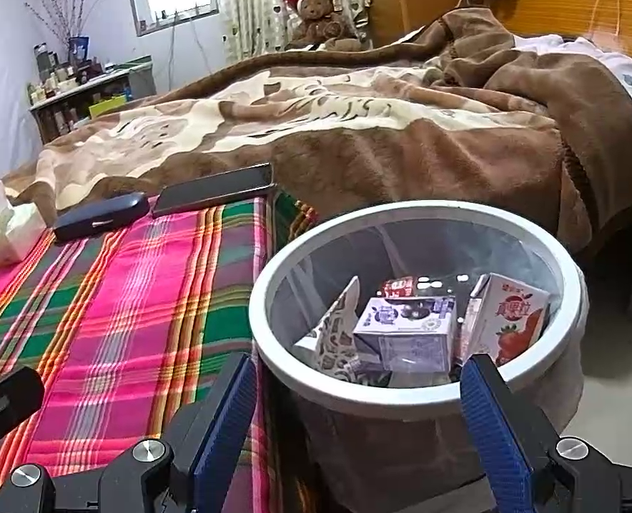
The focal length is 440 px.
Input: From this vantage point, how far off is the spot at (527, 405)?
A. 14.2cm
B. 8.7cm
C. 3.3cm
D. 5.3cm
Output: B.
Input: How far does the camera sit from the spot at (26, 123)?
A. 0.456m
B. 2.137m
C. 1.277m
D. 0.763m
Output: B.
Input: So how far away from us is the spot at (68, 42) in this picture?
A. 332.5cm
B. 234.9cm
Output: B.
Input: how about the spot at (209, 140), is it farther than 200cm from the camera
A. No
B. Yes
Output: A.
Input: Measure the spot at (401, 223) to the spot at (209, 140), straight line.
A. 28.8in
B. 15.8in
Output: A.
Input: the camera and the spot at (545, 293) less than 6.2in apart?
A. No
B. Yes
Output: A.
